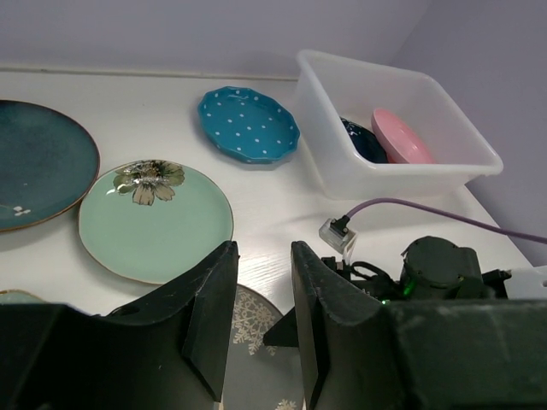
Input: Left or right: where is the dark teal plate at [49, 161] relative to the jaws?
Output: left
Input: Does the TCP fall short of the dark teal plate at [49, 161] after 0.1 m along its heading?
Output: yes
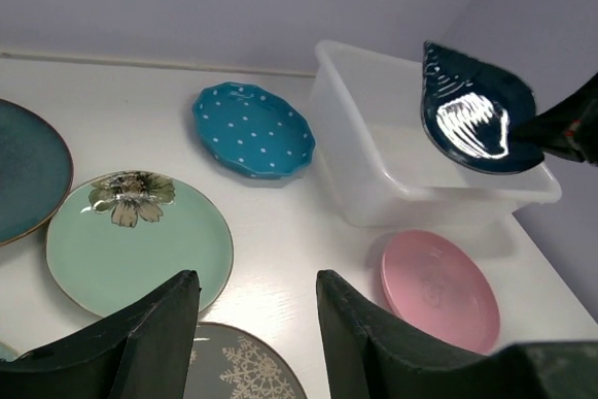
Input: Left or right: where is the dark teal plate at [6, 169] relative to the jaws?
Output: left
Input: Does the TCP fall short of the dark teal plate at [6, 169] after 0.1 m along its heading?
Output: yes
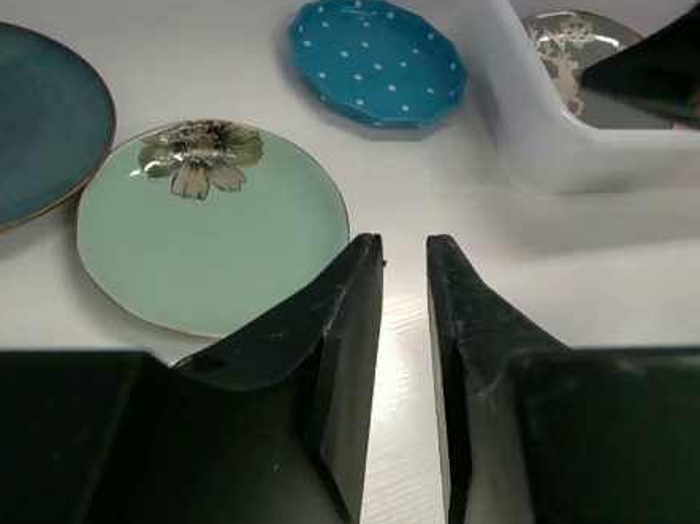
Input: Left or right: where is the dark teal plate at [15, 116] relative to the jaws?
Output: left
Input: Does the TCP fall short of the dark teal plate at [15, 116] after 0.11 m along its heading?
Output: yes
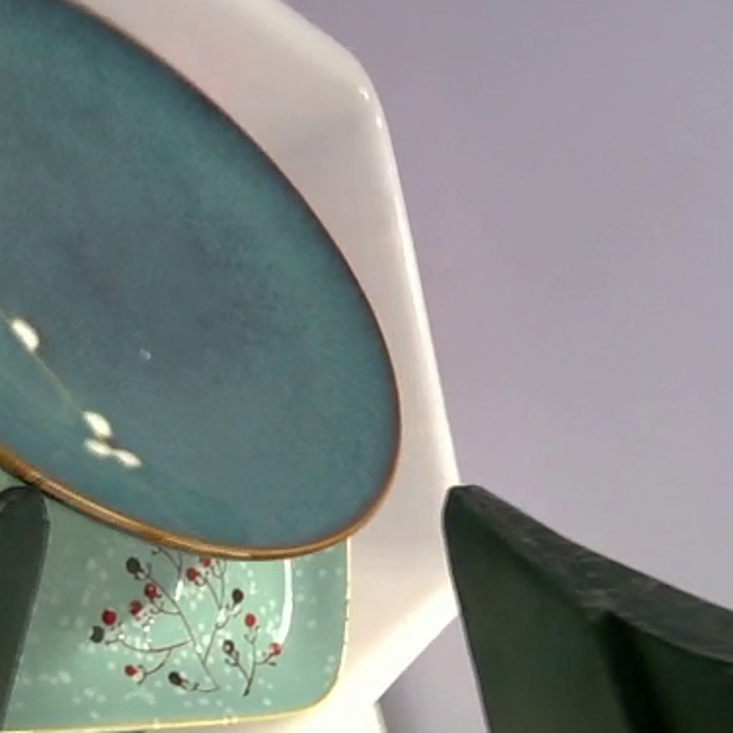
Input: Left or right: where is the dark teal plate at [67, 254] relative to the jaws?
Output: left
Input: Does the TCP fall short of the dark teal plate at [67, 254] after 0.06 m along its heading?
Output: yes
